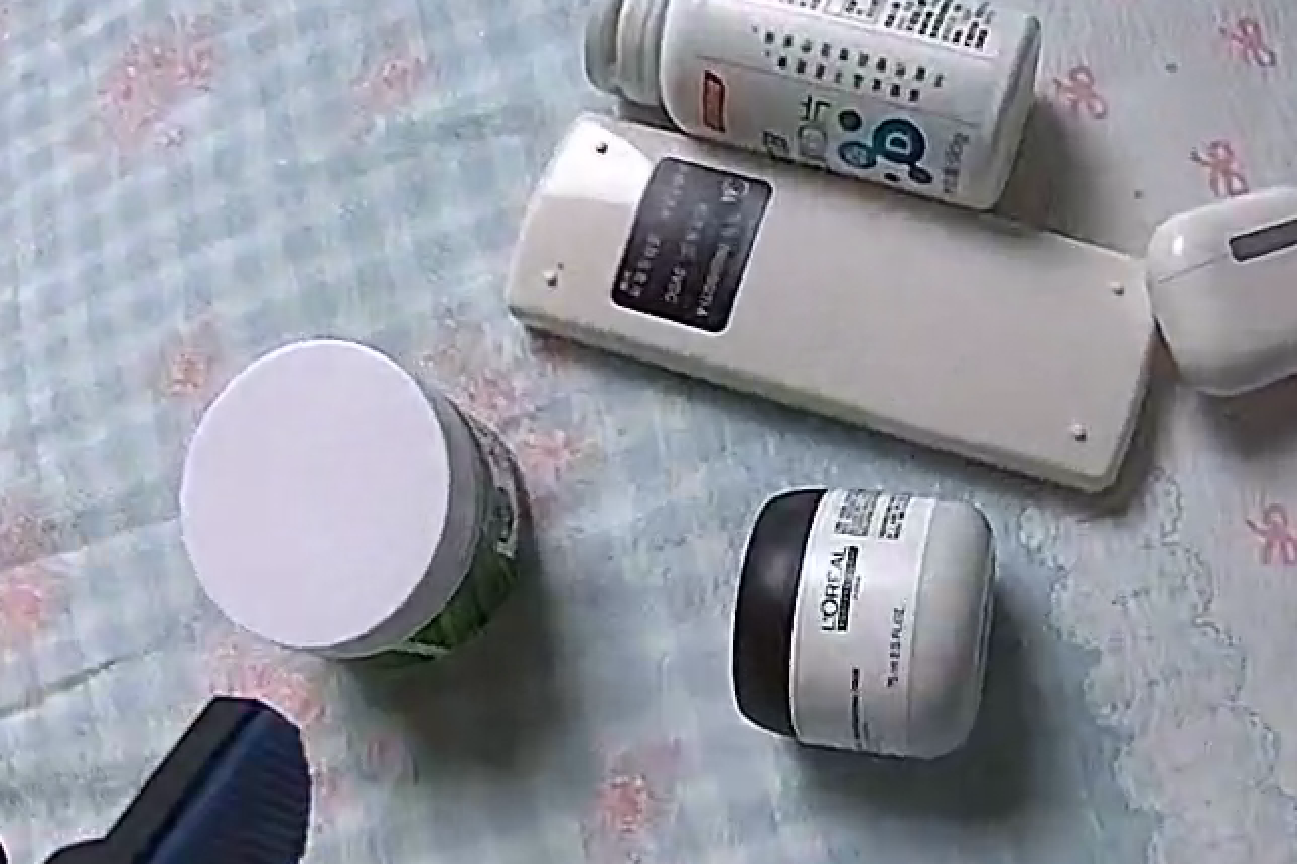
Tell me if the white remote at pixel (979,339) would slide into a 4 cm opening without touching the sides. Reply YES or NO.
NO

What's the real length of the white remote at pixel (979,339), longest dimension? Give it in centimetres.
15.5 cm

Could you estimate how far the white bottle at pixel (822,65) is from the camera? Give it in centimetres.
27.5 cm

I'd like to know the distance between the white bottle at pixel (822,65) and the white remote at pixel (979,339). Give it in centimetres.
7.2 cm

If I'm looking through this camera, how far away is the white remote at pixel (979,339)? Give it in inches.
11.2 in

